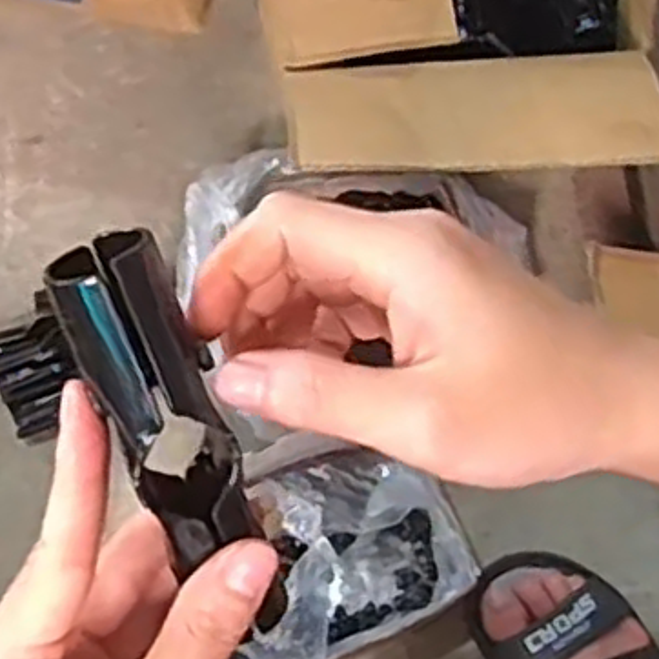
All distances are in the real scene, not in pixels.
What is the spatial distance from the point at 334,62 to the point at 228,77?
0.206 meters

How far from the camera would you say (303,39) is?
815mm

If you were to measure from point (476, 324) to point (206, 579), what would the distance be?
109mm

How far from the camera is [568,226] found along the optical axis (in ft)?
2.970

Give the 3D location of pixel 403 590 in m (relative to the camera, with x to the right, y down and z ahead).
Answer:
(0.057, 0.199, 0.811)

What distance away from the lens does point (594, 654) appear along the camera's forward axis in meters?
0.747

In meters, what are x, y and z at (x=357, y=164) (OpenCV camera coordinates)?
(0.020, -0.109, 0.718)

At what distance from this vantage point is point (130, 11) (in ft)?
3.116

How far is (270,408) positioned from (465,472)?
0.060m

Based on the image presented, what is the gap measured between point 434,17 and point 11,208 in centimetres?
39.8

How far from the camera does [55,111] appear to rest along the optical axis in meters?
0.959

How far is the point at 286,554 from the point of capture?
0.774 metres

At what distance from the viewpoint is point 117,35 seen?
1005 millimetres

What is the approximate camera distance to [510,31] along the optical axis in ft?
2.737

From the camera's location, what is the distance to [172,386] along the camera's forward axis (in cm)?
30.6

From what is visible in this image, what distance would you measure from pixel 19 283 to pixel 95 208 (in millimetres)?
89

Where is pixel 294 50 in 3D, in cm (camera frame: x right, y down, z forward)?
(-2.5, -20.9, 81.5)
